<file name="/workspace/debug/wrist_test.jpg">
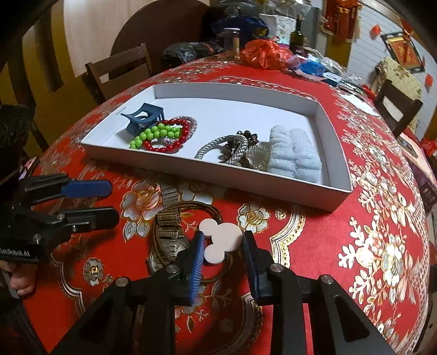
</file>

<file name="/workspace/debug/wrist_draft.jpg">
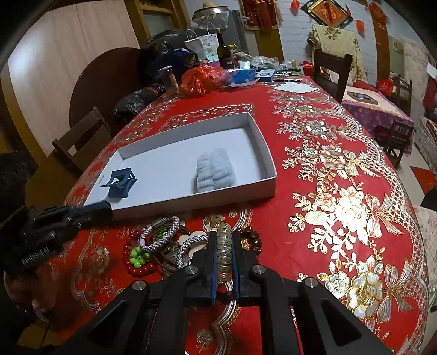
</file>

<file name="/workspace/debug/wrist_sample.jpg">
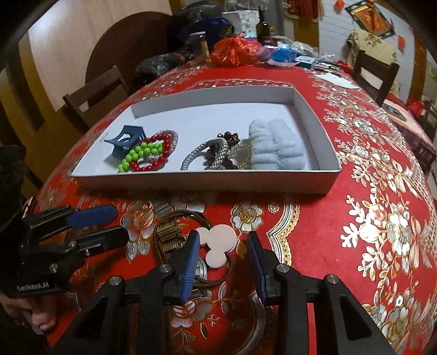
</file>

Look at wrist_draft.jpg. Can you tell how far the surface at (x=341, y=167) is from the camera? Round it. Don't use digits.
Twenty-one centimetres
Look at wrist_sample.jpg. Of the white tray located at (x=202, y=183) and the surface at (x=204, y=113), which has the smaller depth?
The white tray located at (x=202, y=183)
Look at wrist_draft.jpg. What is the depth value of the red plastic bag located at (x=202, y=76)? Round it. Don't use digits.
Fifty-nine centimetres
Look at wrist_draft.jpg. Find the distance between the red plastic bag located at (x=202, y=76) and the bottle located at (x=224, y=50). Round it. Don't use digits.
Thirty-two centimetres
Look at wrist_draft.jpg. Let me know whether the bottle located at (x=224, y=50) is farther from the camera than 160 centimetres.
No
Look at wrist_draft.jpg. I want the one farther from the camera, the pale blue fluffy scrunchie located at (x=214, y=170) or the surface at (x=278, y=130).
The surface at (x=278, y=130)
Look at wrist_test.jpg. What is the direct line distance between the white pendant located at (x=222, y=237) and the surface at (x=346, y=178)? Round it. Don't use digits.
Thirteen centimetres
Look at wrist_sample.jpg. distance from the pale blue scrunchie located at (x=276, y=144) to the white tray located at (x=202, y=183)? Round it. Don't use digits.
Seven centimetres
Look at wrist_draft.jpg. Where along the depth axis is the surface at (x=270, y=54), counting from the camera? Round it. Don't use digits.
One hundred eighty-one centimetres
